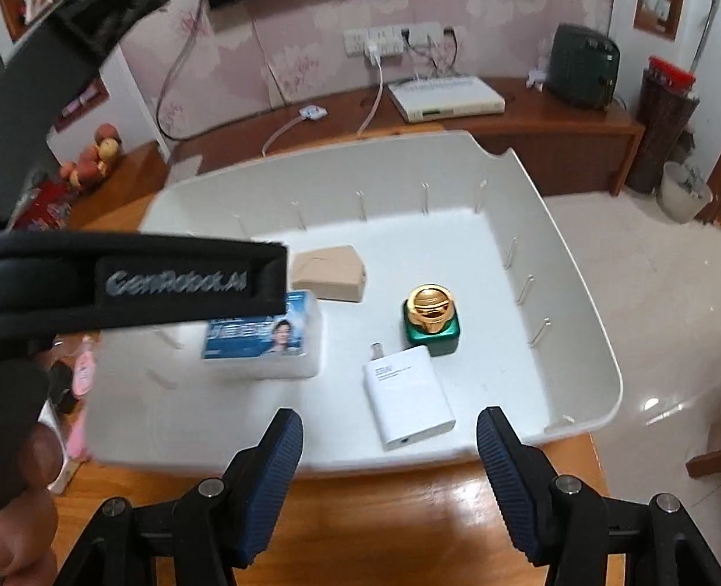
Depth reading at point [457, 431]? In centimeters, please. Round it. Number only.

22

Tell me the distance from the viewpoint to point [465, 430]. In centimeters, please. Round it. Number only.

22

Camera-to-point [435, 88] range? In centimeters, please. Round it. Number only.

102

Less than 10 cm from the camera: is that where point [287, 176] is? Return a boolean.

false

Depth-wise, which is further back, point [335, 466] or point [618, 163]?

point [618, 163]

